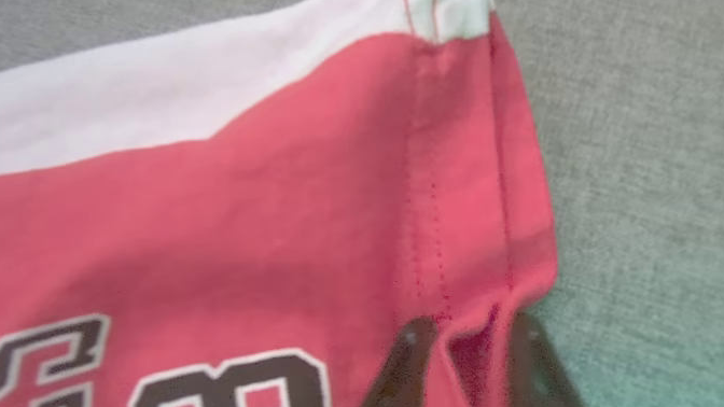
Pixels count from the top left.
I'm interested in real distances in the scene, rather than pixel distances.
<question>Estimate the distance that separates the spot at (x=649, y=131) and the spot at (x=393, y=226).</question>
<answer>59 mm</answer>
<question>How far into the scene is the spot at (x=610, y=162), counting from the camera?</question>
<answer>107 mm</answer>
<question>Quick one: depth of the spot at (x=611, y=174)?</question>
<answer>106 mm</answer>
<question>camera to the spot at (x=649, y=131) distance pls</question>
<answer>108 mm</answer>
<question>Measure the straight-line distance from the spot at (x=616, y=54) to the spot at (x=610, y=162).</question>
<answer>28 mm</answer>
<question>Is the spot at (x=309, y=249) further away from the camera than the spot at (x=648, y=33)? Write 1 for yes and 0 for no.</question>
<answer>0</answer>
